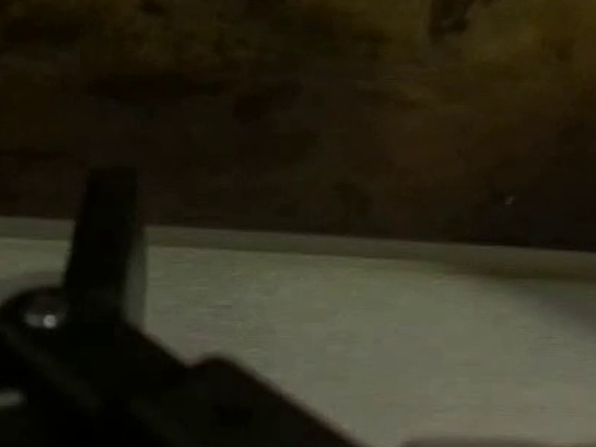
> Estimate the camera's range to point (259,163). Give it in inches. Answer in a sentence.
Measured from the camera, point (259,163) is 17.5 inches away.
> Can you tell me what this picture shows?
It's a dim, blurry close-up of a black gripper part in front of a pale, flat surface, with a mottled dark brown area above it.
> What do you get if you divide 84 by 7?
Dividing 84 by 7 gives 12.
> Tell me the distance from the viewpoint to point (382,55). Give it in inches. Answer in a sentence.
The z-distance from the camera to point (382,55) is 16.8 inches.
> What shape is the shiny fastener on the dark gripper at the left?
Round
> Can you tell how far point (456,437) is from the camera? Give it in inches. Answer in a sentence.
The distance from the camera to point (456,437) comes out to 16.6 inches.
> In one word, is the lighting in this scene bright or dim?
Dim
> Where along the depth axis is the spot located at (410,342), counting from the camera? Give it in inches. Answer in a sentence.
The camera sees the spot located at (410,342) at a depth of 17.7 inches.
